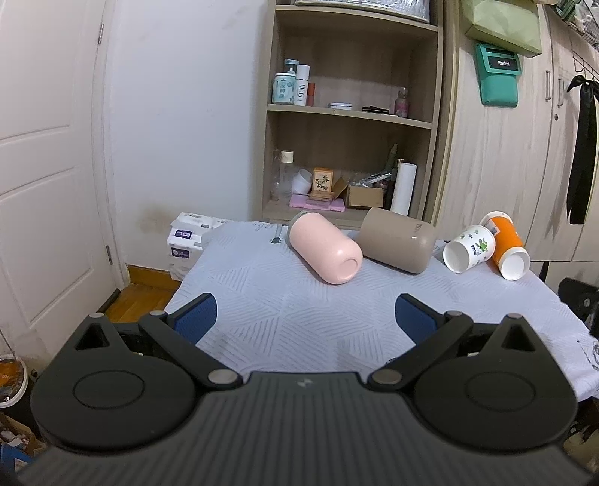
(1) For this image, determine the depth of point (192, 179).
Solution: 45.6 in
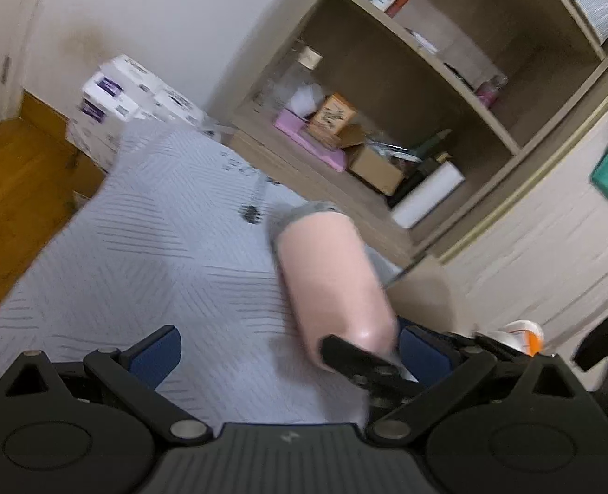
(2) For this image, determine the depth of point (472, 67).
Solution: 28.2 in
